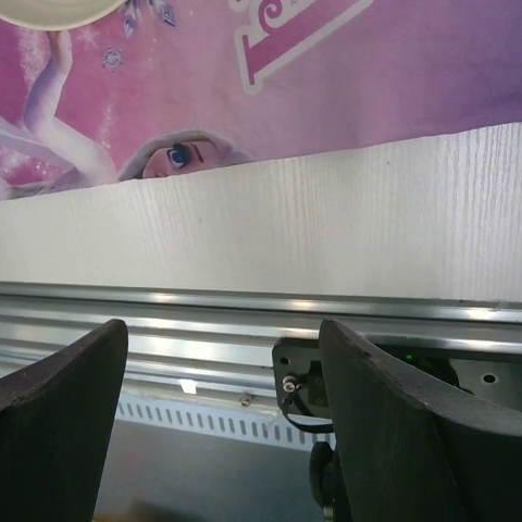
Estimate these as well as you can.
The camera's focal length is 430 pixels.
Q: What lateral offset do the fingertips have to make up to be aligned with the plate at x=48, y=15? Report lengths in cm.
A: 11.0 cm left
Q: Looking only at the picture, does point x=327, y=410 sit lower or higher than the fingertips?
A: lower
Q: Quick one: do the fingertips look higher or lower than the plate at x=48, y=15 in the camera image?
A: lower
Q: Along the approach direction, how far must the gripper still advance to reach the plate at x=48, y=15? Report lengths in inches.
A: 8.1 in
